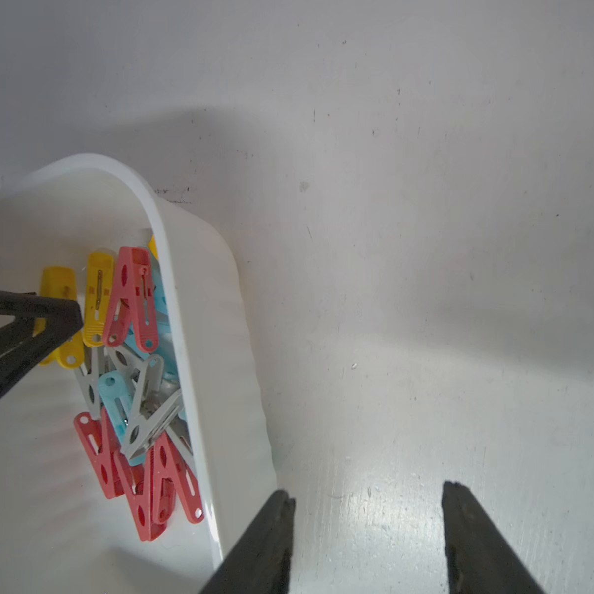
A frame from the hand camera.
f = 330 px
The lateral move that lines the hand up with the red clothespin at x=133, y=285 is 11.5 cm left.
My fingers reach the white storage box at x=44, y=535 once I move 17.0 cm left, 10.8 cm down and 5.2 cm forward.
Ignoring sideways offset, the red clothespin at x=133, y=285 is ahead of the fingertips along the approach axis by 10.7 cm.
